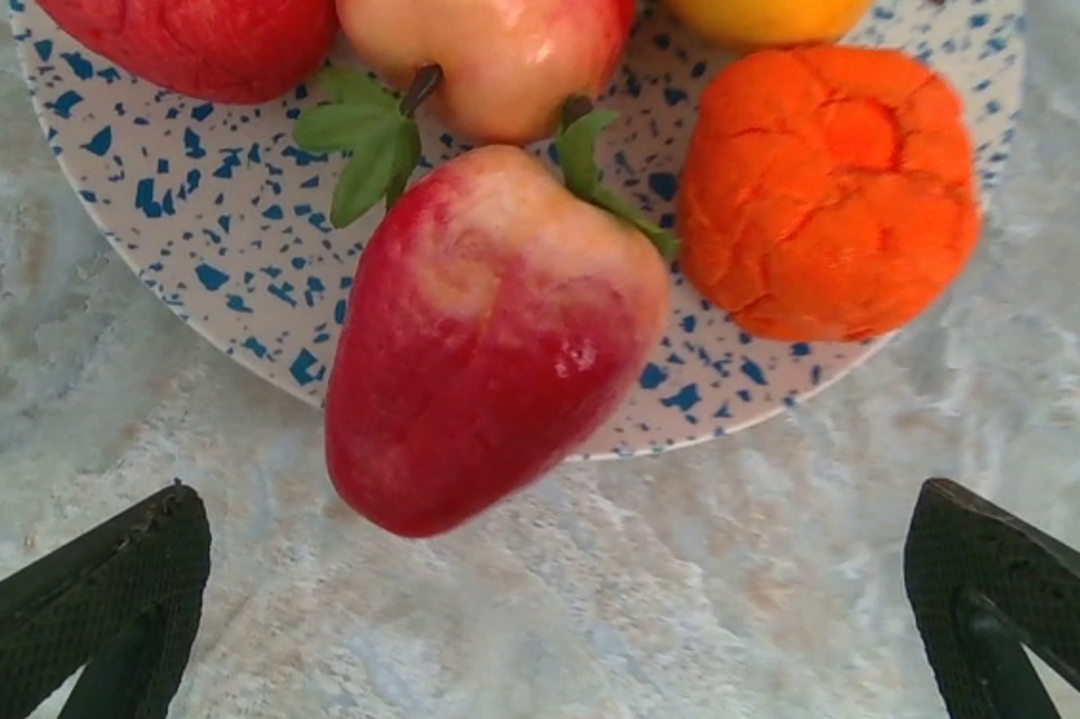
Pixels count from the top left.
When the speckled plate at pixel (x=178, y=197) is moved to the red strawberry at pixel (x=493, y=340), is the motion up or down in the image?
Down.

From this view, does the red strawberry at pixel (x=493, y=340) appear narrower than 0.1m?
Yes.

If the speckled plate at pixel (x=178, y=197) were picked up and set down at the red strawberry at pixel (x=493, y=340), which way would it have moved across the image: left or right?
Right.

